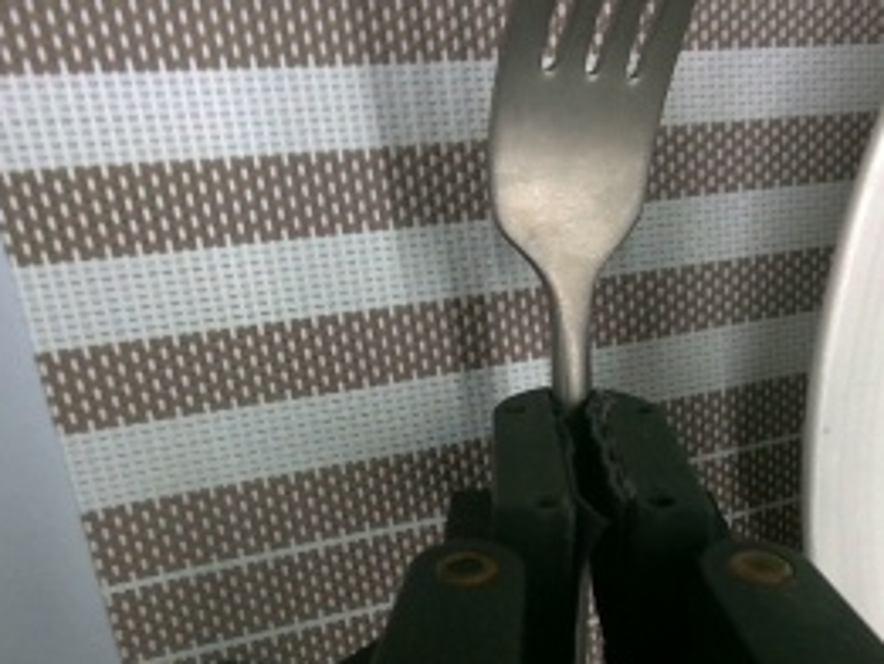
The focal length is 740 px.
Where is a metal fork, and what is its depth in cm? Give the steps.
Position in the image: (580, 160)
Opposite edges: (492, 168), (640, 205)
Size in the image = sqrt((640 - 492)**2 + (205 - 168)**2) = 153 px
True size ~ 1.8 cm
Depth = focal length * true size / size in the image = 740 * 1.8 / 153 = 8.7 cm
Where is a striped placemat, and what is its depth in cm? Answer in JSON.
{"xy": [265, 340], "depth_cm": 10.5}
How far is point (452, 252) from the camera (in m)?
0.111
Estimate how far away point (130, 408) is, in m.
0.101
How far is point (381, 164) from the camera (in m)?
0.105
